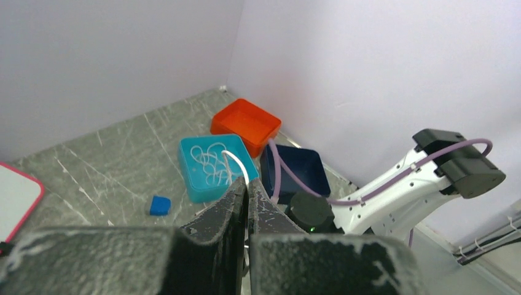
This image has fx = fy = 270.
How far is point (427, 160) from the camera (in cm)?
37.9
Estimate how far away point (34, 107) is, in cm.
59.2
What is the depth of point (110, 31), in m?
0.621
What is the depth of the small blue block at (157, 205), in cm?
63.9
